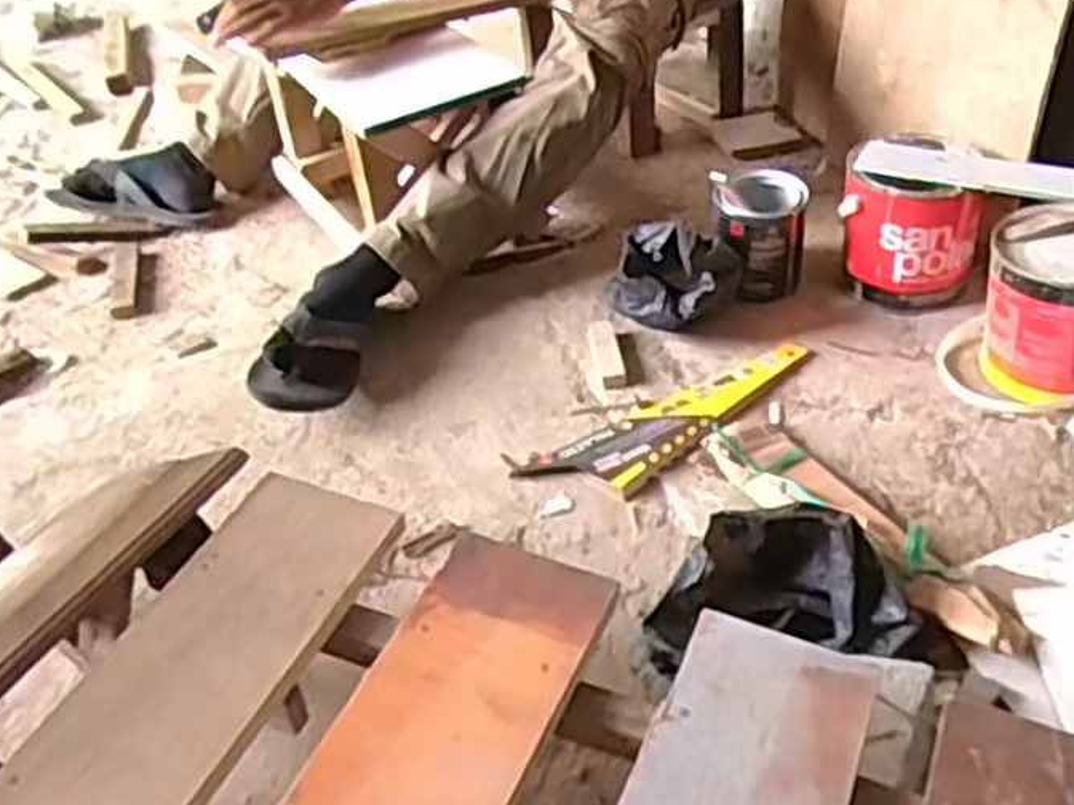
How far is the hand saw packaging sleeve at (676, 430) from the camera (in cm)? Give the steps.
Endpoints: (510, 477), (811, 356)
Real size ~ 34.5 cm
Size in the image = sqrt((811 - 510)**2 + (477 - 356)**2) = 324 px
Focal length ~ 1100 px
Depth = focal length * real size / size in the image = 1100 * 34.5 / 324 = 117.1 cm
